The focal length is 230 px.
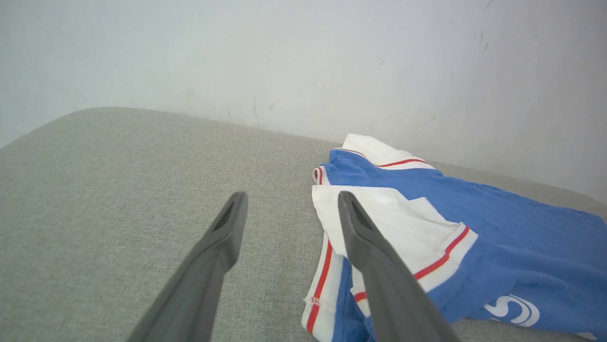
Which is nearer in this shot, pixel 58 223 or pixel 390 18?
pixel 58 223

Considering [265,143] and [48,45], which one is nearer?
[265,143]

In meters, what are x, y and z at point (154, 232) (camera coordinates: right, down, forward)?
(-0.125, 0.057, 0.196)

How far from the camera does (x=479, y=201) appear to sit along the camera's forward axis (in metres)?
0.31

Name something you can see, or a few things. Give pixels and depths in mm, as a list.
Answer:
- garment [498, 214]: 295 mm

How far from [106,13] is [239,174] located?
458 millimetres

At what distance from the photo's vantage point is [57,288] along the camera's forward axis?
151 mm

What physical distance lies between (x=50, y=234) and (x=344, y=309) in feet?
0.79

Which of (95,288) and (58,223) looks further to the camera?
(58,223)

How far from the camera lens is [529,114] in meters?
0.50

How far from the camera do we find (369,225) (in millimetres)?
85

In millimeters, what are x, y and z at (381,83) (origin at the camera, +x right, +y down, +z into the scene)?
(165, -168, 484)

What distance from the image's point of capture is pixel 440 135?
545 millimetres

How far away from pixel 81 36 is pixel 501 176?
87.3 cm

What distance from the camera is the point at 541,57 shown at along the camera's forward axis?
432mm

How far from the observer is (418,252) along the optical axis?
20.8 cm

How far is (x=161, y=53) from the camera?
1.554 ft

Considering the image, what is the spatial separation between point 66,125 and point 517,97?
82.0 centimetres
